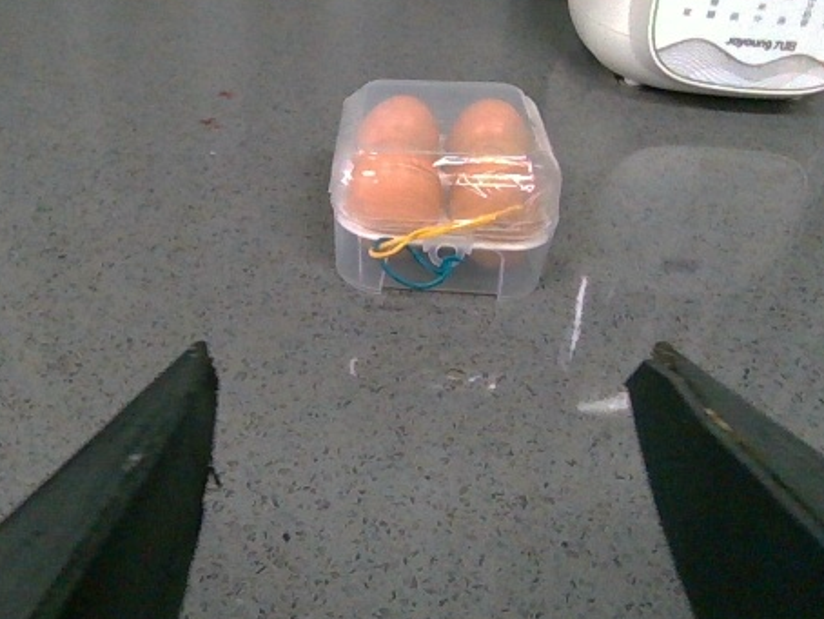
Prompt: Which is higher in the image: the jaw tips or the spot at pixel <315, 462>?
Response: In the image, the jaw tips appear higher than the spot at pixel <315, 462>.

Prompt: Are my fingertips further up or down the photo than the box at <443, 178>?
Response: In the photo, the fingertips appear further down.

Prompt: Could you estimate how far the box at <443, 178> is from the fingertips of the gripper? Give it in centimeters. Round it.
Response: The box at <443, 178> is 22 centimeters away.

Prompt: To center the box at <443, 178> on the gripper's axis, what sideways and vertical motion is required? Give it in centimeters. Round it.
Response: The gripper should go 3 centimeters to the right and 7 centimeters down.

